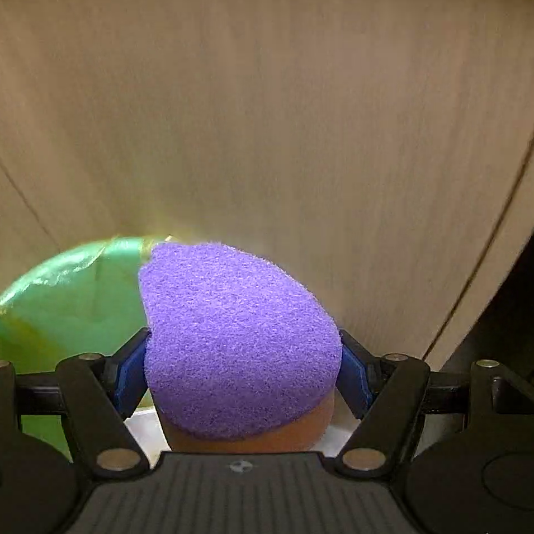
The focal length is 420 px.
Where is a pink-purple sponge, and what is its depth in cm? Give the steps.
Position in the image: (243, 350)
Edges: (147, 344), (338, 331)
Size in the image = sqrt((338 - 147)^2 + (344 - 331)^2) = 191 px
Physical size: about 5.6 cm
Depth = focal length * physical size / size in the image = 420 * 5.6 / 191 = 12.3 cm
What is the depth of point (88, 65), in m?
0.262
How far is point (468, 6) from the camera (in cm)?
12.4
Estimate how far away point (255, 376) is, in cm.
10.6
